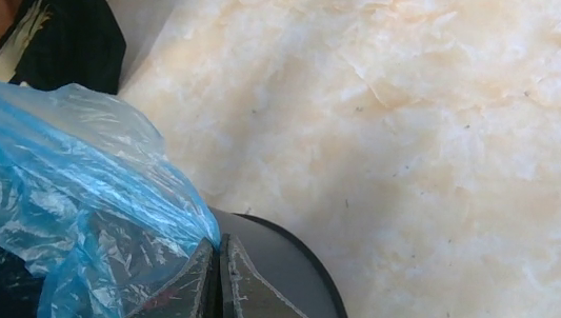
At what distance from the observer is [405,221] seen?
370mm

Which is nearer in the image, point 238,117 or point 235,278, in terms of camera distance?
point 235,278

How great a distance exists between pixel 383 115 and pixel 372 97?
0.02 metres

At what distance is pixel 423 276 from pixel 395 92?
15.4 centimetres

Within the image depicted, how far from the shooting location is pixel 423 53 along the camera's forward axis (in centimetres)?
40.3

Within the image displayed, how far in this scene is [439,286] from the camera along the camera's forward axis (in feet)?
1.15

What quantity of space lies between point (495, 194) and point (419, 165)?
58 mm

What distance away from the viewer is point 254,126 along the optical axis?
442 mm

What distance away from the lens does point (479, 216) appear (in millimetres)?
354

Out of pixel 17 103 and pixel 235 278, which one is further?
pixel 17 103

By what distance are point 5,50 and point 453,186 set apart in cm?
51.1

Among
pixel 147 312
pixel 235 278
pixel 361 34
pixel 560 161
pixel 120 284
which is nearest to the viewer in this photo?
pixel 147 312

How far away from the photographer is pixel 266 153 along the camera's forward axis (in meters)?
0.43

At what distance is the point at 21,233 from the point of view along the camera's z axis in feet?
0.52

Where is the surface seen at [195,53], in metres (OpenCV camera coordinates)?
(-0.093, -0.114, 0.492)

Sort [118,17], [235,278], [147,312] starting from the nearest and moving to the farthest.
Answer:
[147,312] → [235,278] → [118,17]

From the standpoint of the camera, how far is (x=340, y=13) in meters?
0.44

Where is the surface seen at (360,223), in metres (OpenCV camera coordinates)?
(0.065, 0.054, 0.382)

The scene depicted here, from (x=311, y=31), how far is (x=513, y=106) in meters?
0.19

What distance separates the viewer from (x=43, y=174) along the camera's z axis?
0.16 m

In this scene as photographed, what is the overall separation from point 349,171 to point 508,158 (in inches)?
4.66

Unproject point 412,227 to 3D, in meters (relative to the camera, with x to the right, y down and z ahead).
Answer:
(0.102, 0.055, 0.367)
